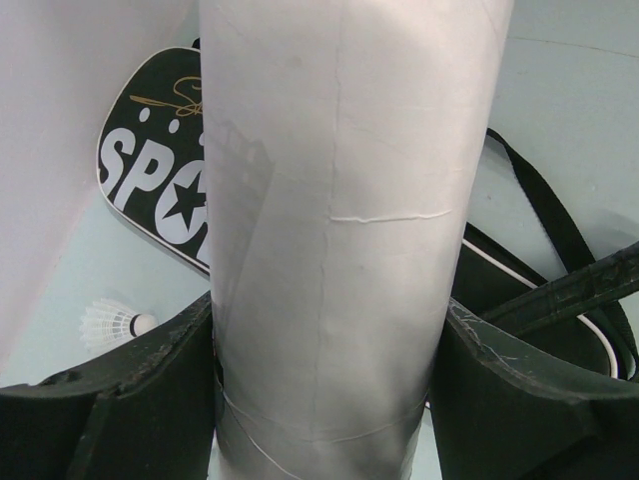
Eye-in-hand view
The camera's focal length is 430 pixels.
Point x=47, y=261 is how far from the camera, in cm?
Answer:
About 67.5 cm
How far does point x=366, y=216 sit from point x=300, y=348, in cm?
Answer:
About 3.1 cm
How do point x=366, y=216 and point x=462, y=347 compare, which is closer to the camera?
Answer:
Point x=366, y=216
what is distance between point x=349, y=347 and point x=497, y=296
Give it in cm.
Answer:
About 24.2 cm
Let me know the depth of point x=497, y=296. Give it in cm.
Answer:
About 29.5 cm
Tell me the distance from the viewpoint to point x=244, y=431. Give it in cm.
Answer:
About 10.2 cm
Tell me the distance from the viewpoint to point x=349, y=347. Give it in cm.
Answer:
About 8.4 cm
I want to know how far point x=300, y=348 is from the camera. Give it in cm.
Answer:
About 8.5 cm
